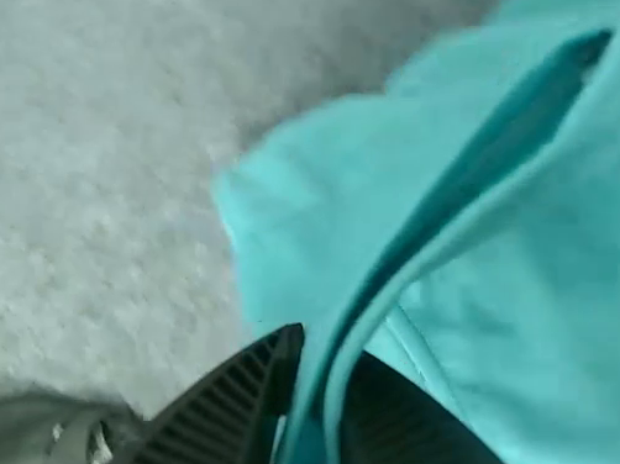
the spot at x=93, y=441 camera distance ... 239 mm
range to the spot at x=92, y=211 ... 255 mm
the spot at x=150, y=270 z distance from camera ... 249 mm
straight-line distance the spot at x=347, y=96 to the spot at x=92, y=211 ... 125 mm
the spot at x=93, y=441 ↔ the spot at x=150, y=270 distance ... 75 mm
